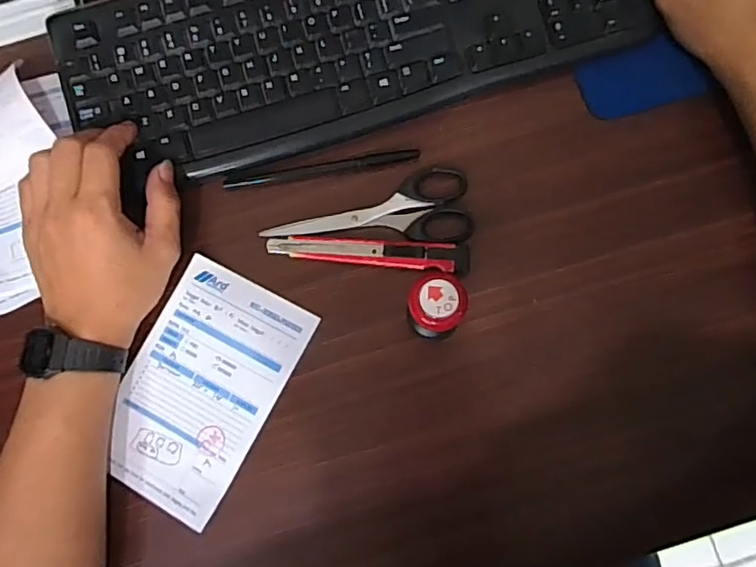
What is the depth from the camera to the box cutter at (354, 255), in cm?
40.5
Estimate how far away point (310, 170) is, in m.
0.419
